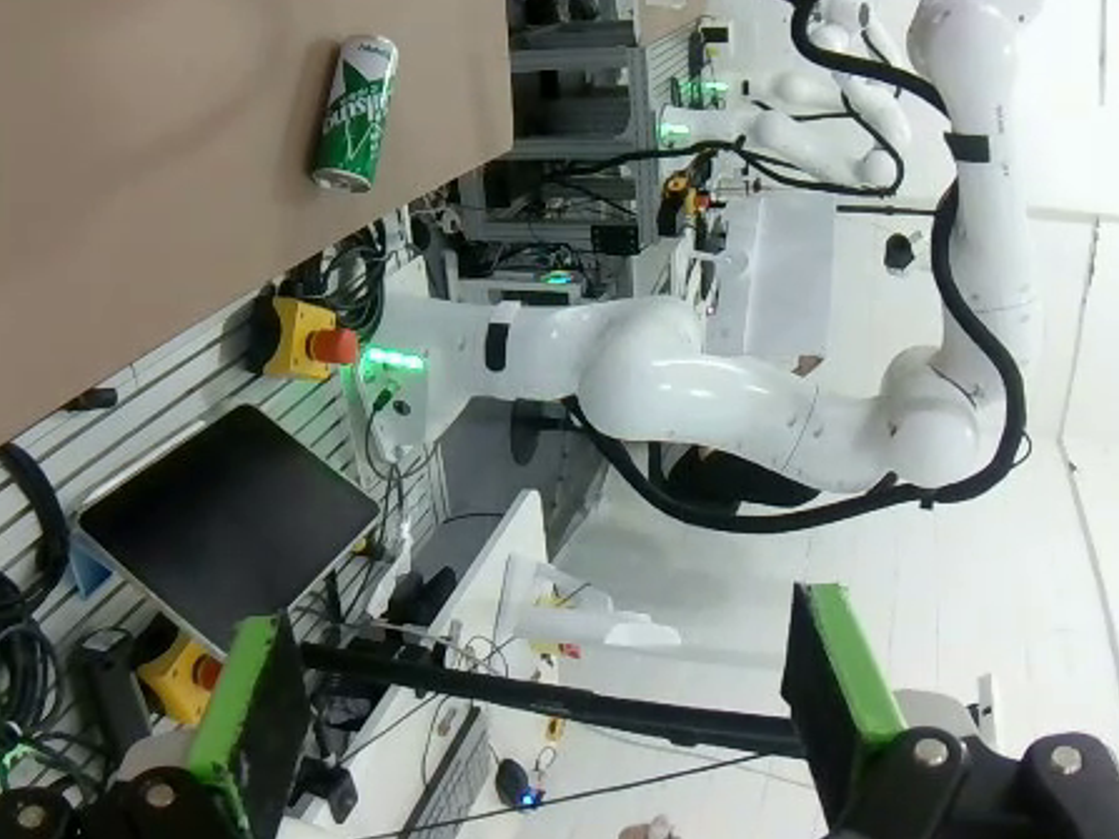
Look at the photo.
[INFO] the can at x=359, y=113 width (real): 5 centimetres
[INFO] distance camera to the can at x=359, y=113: 73 centimetres
